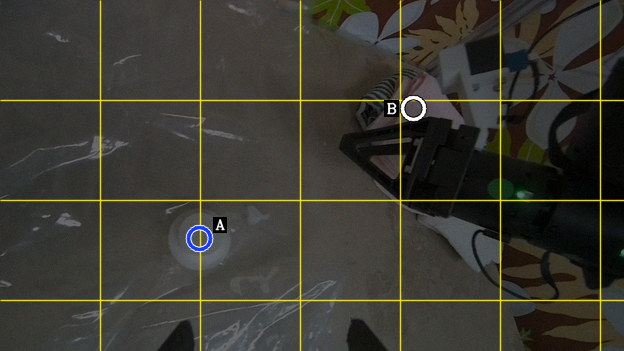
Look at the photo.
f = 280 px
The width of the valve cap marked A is 5.5 cm.
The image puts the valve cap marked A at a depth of 24.2 cm.
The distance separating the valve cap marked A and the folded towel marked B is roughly 39.3 cm.
